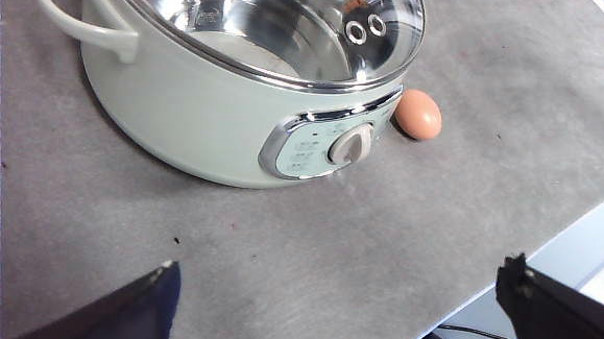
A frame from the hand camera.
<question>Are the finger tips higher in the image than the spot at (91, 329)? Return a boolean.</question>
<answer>true</answer>
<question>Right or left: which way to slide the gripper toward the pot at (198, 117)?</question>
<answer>left</answer>
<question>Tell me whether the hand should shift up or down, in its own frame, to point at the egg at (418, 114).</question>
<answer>down</answer>
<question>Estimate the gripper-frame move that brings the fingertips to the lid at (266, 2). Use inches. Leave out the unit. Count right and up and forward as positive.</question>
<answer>-2.7, 2.8, 14.0</answer>
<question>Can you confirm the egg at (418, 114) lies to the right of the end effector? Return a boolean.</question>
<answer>true</answer>
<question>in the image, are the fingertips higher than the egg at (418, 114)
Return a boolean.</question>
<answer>false</answer>
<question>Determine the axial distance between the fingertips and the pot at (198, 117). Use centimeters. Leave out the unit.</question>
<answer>17.8</answer>
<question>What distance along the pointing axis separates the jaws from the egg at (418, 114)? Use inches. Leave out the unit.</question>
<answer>14.2</answer>
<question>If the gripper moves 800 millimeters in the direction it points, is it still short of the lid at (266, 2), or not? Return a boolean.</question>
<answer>false</answer>
